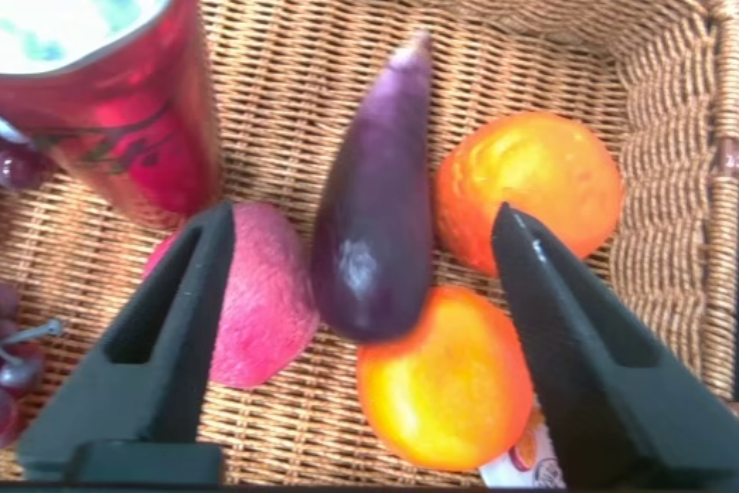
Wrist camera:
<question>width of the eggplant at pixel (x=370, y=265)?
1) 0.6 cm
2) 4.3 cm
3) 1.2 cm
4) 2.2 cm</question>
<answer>2</answer>
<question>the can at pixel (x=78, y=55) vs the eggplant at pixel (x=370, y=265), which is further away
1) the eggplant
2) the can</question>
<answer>1</answer>
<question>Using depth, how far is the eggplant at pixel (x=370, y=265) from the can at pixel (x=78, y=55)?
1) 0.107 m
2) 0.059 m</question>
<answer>1</answer>
